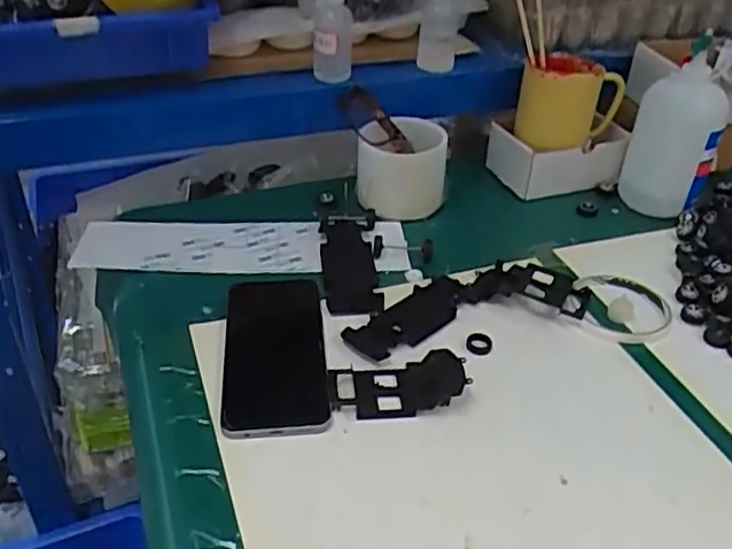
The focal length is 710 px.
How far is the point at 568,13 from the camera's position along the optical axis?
768mm

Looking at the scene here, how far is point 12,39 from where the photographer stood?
2.055 ft

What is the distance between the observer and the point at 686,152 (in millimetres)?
682

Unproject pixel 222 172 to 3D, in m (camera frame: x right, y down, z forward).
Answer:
(-0.203, -0.143, 0.999)

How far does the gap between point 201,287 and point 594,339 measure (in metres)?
0.329

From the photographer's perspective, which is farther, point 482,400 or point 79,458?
point 79,458

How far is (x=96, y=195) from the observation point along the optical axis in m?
1.092

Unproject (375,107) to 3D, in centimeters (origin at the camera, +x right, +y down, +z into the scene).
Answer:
(1.0, -16.8, 71.3)

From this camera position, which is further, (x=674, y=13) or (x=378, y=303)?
(x=674, y=13)

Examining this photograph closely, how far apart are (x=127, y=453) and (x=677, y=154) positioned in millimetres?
734

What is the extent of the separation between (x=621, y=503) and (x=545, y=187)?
37.5 cm

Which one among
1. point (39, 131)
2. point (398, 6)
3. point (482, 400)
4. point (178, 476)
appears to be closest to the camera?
point (178, 476)

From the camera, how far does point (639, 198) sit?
2.408 ft

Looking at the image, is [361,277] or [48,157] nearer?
[361,277]

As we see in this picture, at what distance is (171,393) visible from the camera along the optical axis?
50.0 cm

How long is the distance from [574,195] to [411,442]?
38.2 cm

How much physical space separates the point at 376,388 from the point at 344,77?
35.7cm

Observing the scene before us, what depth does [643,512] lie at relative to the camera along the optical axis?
0.440 m

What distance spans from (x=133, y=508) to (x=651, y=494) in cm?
71.3

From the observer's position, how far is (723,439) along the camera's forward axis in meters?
0.501

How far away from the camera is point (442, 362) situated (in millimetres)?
520

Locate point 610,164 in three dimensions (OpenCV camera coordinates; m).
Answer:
(0.258, -0.116, 0.747)

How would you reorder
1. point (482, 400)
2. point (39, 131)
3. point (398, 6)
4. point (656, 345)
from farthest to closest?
1. point (398, 6)
2. point (39, 131)
3. point (656, 345)
4. point (482, 400)
